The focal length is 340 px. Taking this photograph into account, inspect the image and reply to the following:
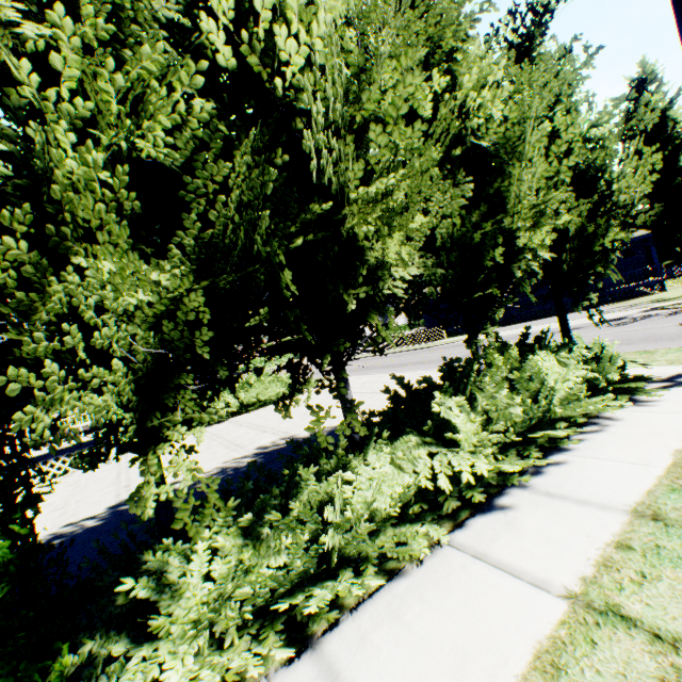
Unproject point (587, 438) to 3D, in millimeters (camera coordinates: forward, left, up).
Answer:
(4645, -3360, -1328)

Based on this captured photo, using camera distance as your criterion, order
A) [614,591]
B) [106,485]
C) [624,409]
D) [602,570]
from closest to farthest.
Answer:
[614,591] → [602,570] → [624,409] → [106,485]

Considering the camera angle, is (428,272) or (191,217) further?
(428,272)

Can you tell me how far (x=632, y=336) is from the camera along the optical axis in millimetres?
11336

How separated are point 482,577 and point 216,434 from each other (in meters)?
11.1

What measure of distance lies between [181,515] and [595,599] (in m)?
2.76

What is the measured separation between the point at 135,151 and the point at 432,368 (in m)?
14.1

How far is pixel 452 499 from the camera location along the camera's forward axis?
349 cm

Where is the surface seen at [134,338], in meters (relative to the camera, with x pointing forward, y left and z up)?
(2.45, 1.48, 0.02)

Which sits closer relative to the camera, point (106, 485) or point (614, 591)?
point (614, 591)

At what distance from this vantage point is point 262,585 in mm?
2602

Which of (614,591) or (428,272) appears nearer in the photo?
(614,591)

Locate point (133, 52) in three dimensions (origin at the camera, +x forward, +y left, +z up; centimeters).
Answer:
(279, 169, 235)

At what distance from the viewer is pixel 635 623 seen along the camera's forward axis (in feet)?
6.78

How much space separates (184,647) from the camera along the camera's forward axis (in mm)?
2355

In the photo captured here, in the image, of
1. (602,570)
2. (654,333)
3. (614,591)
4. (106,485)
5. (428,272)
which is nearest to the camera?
(614,591)

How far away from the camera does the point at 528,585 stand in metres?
2.54

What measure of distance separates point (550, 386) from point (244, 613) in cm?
431

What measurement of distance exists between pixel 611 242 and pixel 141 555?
7.60 metres

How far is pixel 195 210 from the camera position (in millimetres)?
2451

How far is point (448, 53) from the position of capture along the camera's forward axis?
14.8 feet

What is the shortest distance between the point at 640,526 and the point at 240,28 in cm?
551

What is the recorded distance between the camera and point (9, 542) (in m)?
2.11
